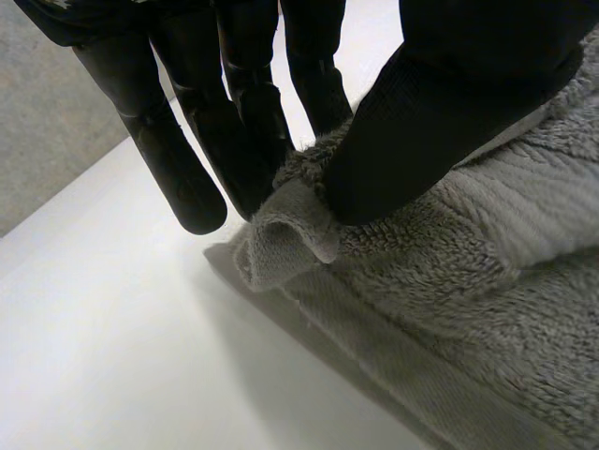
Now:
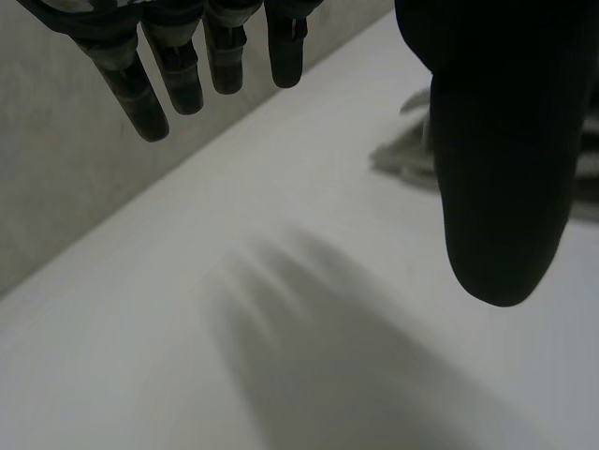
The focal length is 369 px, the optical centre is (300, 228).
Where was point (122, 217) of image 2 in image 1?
[104, 166]
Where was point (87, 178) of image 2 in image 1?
[60, 123]
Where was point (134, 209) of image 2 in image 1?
[117, 156]
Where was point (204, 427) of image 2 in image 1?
[250, 364]
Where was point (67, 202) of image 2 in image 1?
[39, 150]
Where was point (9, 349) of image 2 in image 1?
out of view
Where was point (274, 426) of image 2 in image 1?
[344, 353]
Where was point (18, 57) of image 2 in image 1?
out of view
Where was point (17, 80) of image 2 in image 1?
out of view
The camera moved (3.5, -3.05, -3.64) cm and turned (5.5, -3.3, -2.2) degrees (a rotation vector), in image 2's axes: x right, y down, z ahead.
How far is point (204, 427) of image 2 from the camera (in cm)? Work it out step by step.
Same point in image 1: (250, 364)
Lens distortion: small
Corrected for the turn = (250, 364) rotated by (-5.5, 3.3, 2.2) degrees = (264, 403)
Shift in x = 264 − 204 = 60 px
Pixels from centre = 264 − 300 = -36 px
Depth = (focal length × move right − pixels from centre × move ahead) ÷ shift = (369 × 3.5 − (-36) × (-3.64)) ÷ 60 = (1291.5 − 131.04) ÷ 60 = 1160.46 ÷ 60 = 19.3 cm
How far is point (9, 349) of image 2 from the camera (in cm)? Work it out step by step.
Same point in image 1: out of view, so can't triangulate
Estimated depth ≈ 40.0 cm
